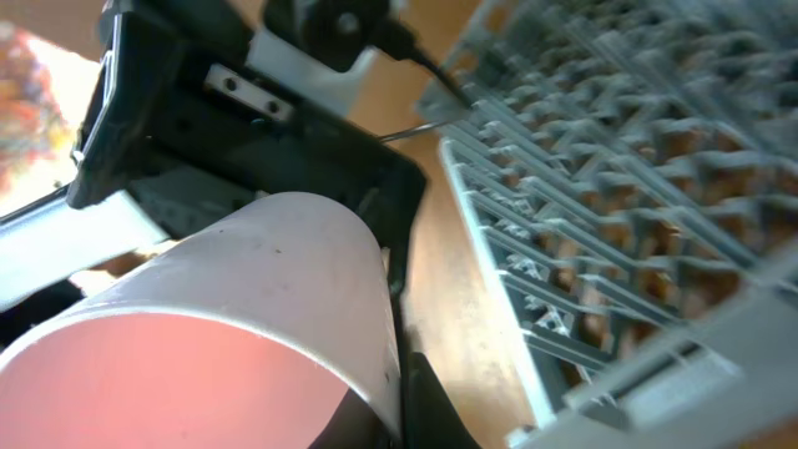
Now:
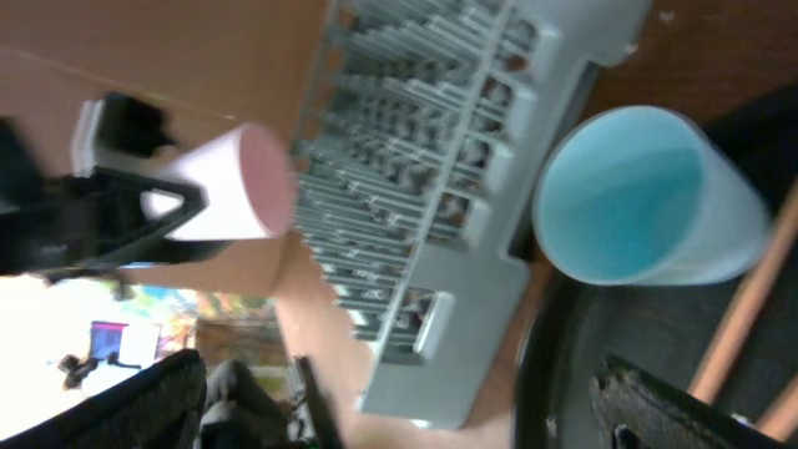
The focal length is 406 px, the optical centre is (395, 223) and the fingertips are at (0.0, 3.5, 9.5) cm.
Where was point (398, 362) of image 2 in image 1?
[602, 419]
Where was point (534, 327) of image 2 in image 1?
out of view
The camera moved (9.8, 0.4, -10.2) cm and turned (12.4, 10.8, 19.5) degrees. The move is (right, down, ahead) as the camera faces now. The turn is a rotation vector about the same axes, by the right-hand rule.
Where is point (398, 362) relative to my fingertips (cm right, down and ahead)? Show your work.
Same point in image 1: (602, 419)
Lens distortion: small
With the camera's turn undone = (602, 419) rotated by (-12.4, -10.8, -19.5) degrees = (599, 440)
Shift in x = 599 - 398 = 201 px
Pixels from centre = 599 - 395 = 204 px
Depth = (focal length * move right - pixels from centre * move ahead) / shift = (406 * 9.8 - 204 * (-10.2)) / 201 = (3978.8 - (-2080.8)) / 201 = 6059.6 / 201 = 30.1 cm
Right of the camera = (x - centre x) * depth / focal length = (398 - 395) * 30.1 / 406 = 0.2 cm
Down from the camera = (y - centre y) * depth / focal length = (362 - 223) * 30.1 / 406 = 10.3 cm
From the fingertips = (right, down, depth) - fingertips = (0.2, 10.3, 30.1) - (0.0, 3.5, 9.5) = (0.2, 6.8, 20.6) cm
Between the fingers? no
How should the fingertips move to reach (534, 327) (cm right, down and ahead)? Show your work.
Same point in image 1: out of view, so can't triangulate
Depth ≈ 27.7 cm
Right of the camera = (x - centre x) * depth / focal length = (534 - 395) * 27.7 / 406 = 9.5 cm
Down from the camera = (y - centre y) * depth / focal length = (327 - 223) * 27.7 / 406 = 7.1 cm
From the fingertips = (right, down, depth) - fingertips = (9.5, 7.1, 27.7) - (0.0, 3.5, 9.5) = (9.5, 3.6, 18.2) cm
Between the fingers? no
